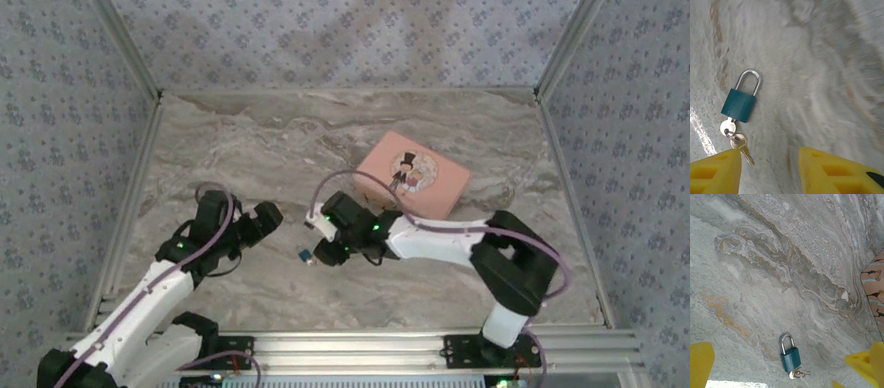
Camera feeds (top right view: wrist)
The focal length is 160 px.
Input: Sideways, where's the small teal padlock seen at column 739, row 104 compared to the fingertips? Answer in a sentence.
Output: The lateral move that lines the hand up with the small teal padlock seen at column 739, row 104 is 2.7 cm left.
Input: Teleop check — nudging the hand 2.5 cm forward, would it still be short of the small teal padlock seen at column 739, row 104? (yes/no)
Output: yes
